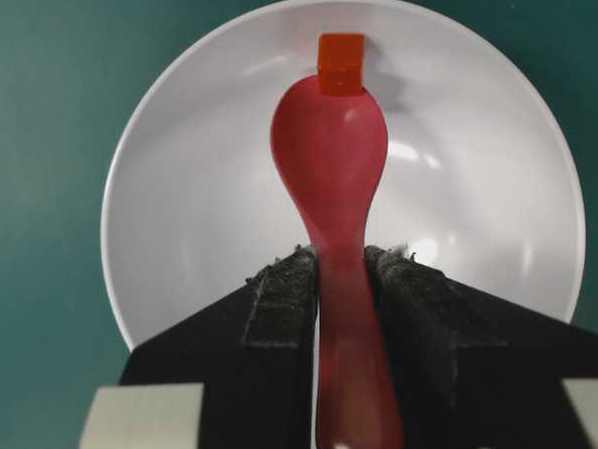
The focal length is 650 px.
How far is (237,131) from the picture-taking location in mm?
251

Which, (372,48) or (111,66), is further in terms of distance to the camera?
(111,66)

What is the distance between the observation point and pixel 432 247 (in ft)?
0.845

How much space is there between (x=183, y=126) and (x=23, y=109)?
10.3cm

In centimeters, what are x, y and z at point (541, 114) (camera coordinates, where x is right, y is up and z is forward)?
(7.6, 3.5, 20.5)

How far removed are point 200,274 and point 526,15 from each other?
16.8 cm

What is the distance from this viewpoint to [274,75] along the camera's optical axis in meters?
0.238

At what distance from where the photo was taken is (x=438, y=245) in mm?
256

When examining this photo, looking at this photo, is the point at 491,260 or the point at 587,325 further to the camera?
the point at 587,325

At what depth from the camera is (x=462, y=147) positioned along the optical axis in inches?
9.50

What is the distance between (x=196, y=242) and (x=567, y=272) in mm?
135

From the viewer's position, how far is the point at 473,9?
26.9cm

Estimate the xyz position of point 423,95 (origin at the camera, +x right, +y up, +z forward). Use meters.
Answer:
(0.045, 0.047, 0.237)

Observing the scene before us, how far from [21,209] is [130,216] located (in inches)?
3.74

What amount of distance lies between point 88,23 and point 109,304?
0.125m

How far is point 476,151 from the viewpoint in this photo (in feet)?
0.778

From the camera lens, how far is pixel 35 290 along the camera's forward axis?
11.68 inches

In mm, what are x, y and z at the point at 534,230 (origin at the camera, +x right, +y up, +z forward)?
(79, -2, 218)

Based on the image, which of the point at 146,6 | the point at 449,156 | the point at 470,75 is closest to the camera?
the point at 470,75

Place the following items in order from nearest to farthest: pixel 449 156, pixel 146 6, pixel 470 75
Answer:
pixel 470 75 → pixel 449 156 → pixel 146 6

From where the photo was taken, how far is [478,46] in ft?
0.673

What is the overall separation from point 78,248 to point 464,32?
19.0cm
